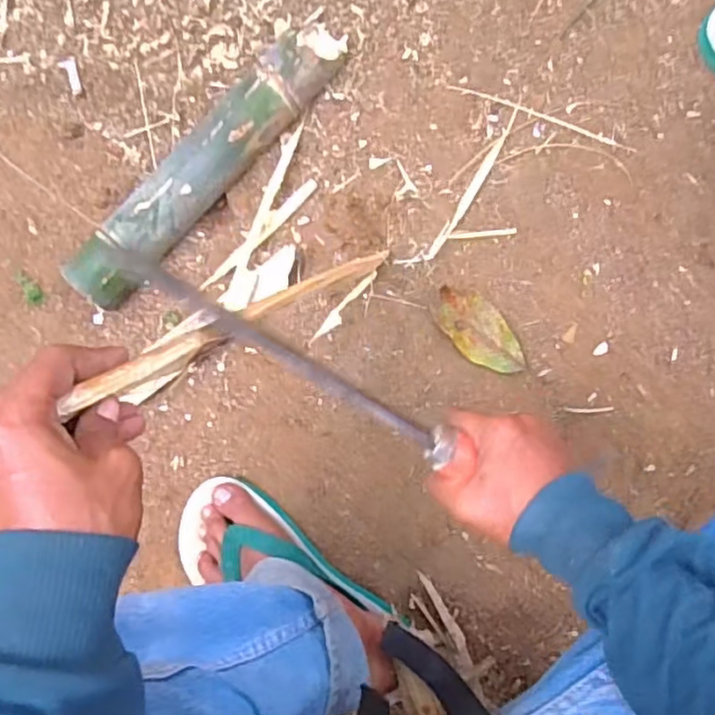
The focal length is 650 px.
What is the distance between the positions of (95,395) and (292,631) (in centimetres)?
26.1

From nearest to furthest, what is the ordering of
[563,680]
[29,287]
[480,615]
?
[563,680] < [480,615] < [29,287]

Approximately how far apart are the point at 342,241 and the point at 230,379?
17.4cm

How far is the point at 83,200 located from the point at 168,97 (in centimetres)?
13.3

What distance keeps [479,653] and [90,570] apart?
42.9 centimetres

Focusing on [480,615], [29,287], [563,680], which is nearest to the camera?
[563,680]

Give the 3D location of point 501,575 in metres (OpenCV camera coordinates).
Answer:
(0.137, 0.206, 0.598)

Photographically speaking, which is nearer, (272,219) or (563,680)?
(563,680)

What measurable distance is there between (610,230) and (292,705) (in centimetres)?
49.5

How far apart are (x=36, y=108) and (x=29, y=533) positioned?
55.2 centimetres

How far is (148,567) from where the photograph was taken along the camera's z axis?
652mm

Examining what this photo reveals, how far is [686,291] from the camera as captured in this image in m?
0.61

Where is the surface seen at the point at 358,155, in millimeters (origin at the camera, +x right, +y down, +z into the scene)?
(3, -199, 649)

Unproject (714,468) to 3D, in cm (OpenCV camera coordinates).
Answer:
(33.7, 10.5, 58.4)

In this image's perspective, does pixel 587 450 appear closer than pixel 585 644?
No

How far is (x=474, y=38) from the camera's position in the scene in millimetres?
636

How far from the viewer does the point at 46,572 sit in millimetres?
273

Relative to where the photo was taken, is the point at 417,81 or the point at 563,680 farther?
the point at 417,81

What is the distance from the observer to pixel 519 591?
59.5 cm

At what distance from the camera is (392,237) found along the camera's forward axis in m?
0.64

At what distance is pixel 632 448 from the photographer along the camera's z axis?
0.60 metres

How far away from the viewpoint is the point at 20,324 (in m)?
0.68

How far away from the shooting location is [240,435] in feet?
2.11
